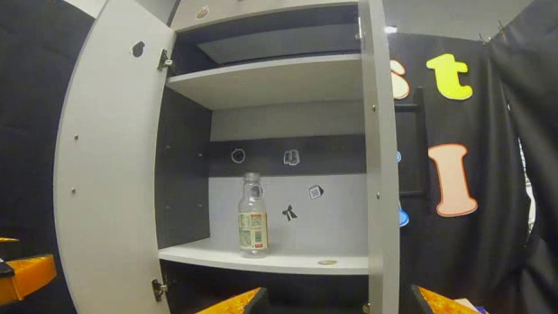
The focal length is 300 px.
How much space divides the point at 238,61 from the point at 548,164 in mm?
1096

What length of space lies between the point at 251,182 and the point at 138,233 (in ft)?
0.894

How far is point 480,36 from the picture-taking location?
1.073 metres

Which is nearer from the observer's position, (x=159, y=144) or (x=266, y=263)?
(x=266, y=263)

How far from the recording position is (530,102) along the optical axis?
729 millimetres

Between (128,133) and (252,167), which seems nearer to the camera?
(128,133)

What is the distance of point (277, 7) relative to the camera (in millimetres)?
570

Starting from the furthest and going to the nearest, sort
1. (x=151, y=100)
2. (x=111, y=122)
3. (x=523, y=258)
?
(x=523, y=258) > (x=151, y=100) > (x=111, y=122)

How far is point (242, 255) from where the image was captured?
566 millimetres

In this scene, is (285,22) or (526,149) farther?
(526,149)

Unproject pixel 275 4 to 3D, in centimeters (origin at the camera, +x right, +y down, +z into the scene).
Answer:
(-2.7, -39.3, 57.4)

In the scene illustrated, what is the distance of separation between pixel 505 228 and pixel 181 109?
1.140 m

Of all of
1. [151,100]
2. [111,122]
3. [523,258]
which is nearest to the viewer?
[111,122]

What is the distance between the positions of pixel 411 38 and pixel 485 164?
0.733 m

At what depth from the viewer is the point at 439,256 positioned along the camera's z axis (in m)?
0.804

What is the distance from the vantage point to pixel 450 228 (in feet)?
2.692

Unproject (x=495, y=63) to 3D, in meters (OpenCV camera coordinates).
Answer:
(0.926, -0.499, 0.940)

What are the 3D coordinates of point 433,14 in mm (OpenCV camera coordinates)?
(754, -872, 1171)

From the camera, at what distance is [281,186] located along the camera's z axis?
765 mm

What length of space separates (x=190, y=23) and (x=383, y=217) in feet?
2.172

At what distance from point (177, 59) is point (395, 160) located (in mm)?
608

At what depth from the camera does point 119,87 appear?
47.3cm

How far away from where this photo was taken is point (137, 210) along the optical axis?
20.67 inches
